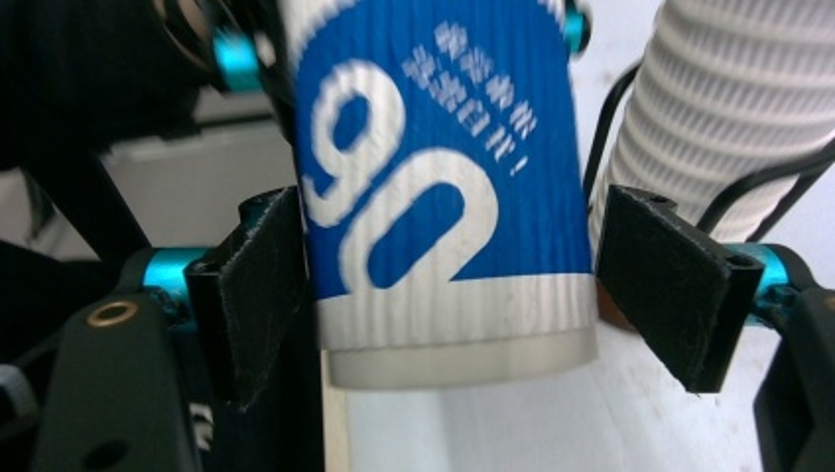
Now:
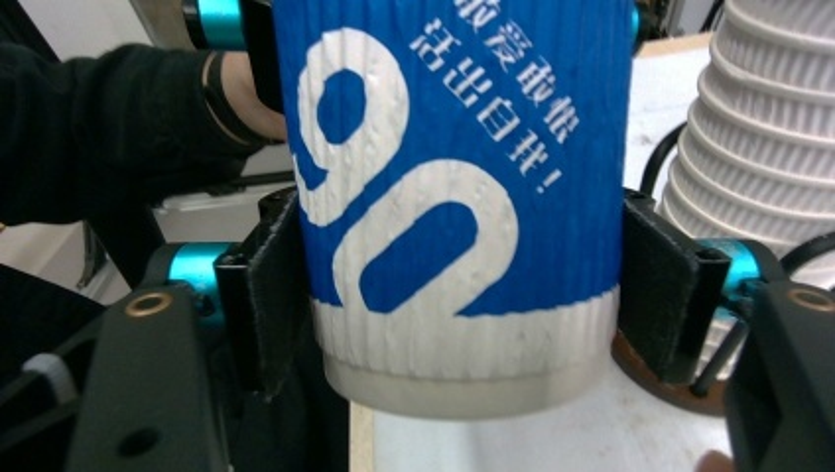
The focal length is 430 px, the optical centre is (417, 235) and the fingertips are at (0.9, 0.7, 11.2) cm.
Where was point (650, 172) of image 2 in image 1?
[608, 109]
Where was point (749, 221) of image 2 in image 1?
[694, 158]
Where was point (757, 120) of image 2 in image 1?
[706, 58]
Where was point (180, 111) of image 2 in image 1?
[134, 37]
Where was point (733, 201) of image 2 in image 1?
[681, 138]
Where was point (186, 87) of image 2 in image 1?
[138, 13]
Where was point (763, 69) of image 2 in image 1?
[715, 5]
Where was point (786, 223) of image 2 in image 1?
[727, 159]
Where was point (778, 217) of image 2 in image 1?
[720, 153]
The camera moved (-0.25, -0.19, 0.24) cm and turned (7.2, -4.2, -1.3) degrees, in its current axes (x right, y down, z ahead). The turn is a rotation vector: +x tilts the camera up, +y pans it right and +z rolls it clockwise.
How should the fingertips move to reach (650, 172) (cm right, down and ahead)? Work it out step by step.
Match in image 1: (608, 109)
Lens distortion: small
With the camera's turn undone = (608, 109) rotated by (-7.2, 4.2, 1.3) degrees = (643, 167)
Disparity in x = 643 − 650 = -7 px, too small to triangulate
Depth by eye ≈ 20.5 cm
Right of the camera = (x − centre x) × depth ÷ focal length = (650 − 417) × 20.5 ÷ 430 = 11.1 cm
Down from the camera = (y − centre y) × depth ÷ focal length = (172 − 235) × 20.5 ÷ 430 = -3.0 cm
From the fingertips = (right, down, depth) − fingertips = (11.1, -3.0, 20.5) − (0.9, 0.7, 11.2) = (10.2, -3.7, 9.3) cm
If I closed now, would that point be between the fingertips? no
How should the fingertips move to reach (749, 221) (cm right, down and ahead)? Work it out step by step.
Match in image 1: (694, 158)
Lens distortion: small, but the parallax is too slight for a reliable depth
Depth by eye ≈ 16.5 cm
Right of the camera ≈ 12.9 cm
Down from the camera ≈ -0.5 cm
From the fingertips = (right, down, depth) − fingertips = (12.9, -0.5, 16.5) − (0.9, 0.7, 11.2) = (12.0, -1.2, 5.3) cm
If I closed now, would that point be between the fingertips? no
